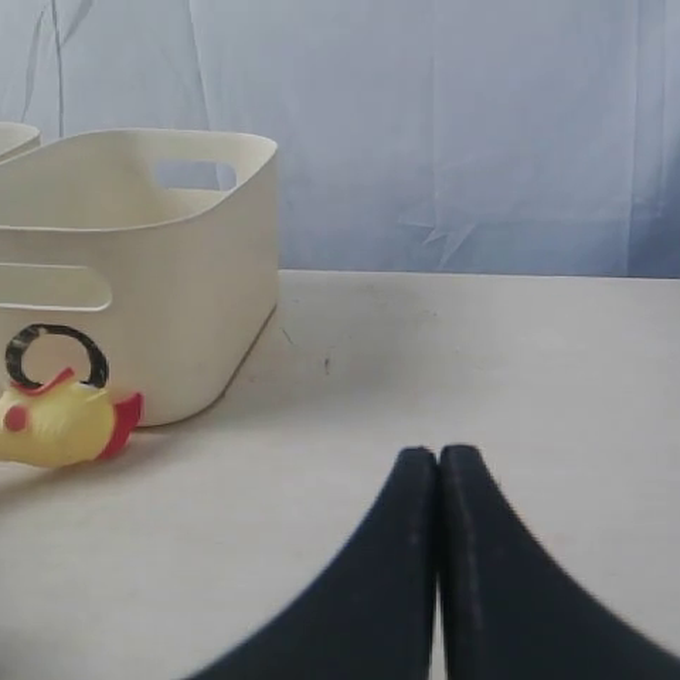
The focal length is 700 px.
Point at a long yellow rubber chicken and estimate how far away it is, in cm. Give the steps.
Position in the image: (61, 424)
Edges: (65, 371), (65, 465)
Size in pixels = 465 - 371 = 94 px
Real size ≈ 5.5 cm
Distance from the camera = focal length × real size / size in pixels = 700 × 5.5 / 94 = 41.0 cm
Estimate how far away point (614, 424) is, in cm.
49.0
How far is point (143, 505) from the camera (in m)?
0.407
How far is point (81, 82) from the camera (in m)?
0.771
